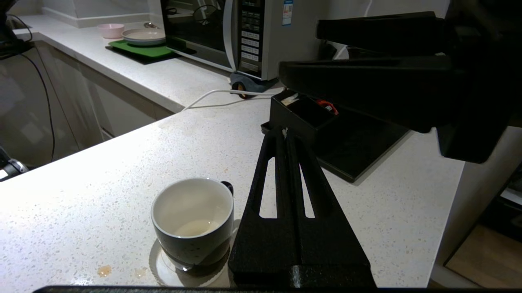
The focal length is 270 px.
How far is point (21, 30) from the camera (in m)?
1.254
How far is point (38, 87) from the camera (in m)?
1.318
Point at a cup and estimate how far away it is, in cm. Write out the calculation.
Location: (193, 206)
Opposite edges: (192, 178), (192, 270)
Size in the image = 270 - 178 = 92 px
Real size ≈ 10.7 cm
Distance = focal length · real size / size in the image = 270 · 10.7 / 92 = 31.4 cm
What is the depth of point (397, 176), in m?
0.506
